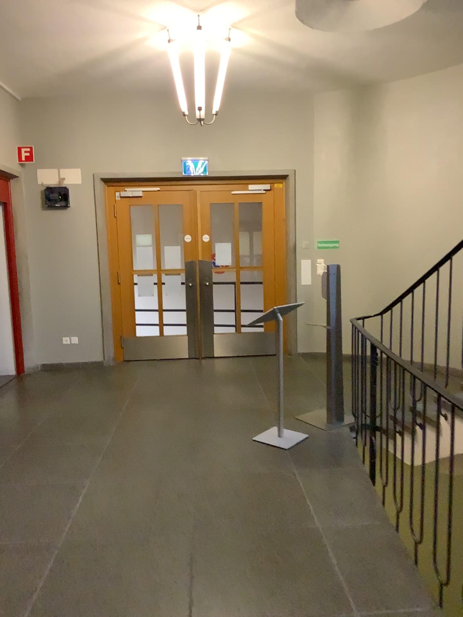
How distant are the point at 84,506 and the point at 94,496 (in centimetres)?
12

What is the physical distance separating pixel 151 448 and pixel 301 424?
4.18 ft

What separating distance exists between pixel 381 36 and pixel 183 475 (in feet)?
12.9

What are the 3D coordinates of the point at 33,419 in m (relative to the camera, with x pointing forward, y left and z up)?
(4.56, 1.76, -1.05)

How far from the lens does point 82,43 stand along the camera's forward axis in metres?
4.45

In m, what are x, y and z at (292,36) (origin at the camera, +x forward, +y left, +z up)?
(4.39, -0.53, 2.28)

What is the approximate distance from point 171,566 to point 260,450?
1443mm

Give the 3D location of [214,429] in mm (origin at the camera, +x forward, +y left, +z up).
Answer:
(4238, 132, -1057)

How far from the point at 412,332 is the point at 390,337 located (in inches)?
13.1

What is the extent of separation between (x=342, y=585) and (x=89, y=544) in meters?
1.28

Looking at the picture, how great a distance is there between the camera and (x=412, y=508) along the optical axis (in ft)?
8.79

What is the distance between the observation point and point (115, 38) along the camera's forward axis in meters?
4.37

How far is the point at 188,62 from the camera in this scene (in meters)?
4.34

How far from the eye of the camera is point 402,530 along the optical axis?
2641 millimetres

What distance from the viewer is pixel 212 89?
4367mm

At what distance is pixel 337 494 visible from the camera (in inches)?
122

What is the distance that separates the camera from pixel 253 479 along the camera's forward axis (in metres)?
3.33

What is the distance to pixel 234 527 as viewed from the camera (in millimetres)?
2766
